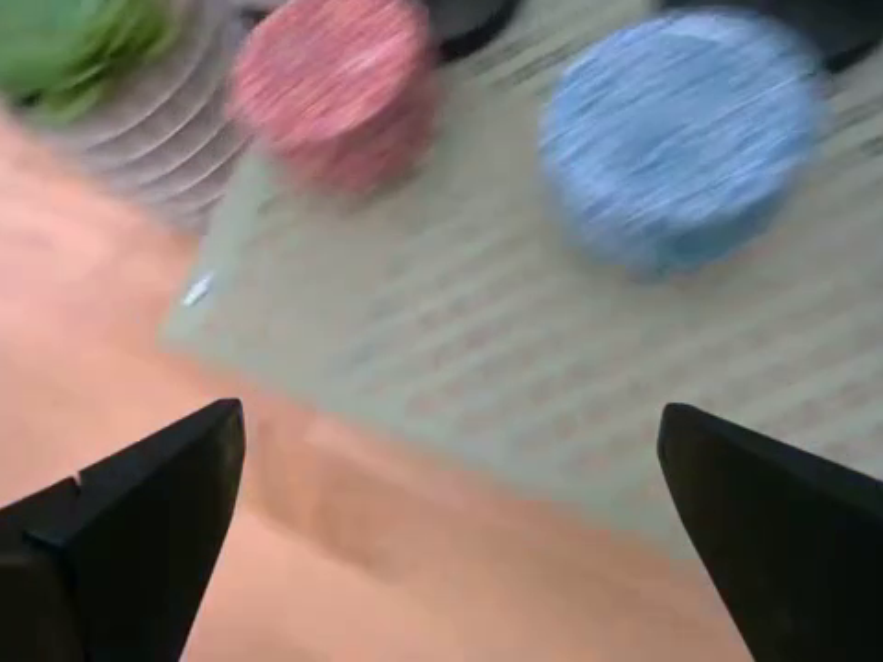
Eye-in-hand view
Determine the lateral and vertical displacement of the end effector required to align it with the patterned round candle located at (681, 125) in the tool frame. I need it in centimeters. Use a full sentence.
The alignment correction needed for the patterned round candle located at (681, 125) in the end effector's frame is 5.7 cm to the right and 5.1 cm up.
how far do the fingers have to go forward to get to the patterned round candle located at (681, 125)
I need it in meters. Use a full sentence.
The forward distance from the fingertips along the approach axis to the patterned round candle located at (681, 125) is 0.057 m.
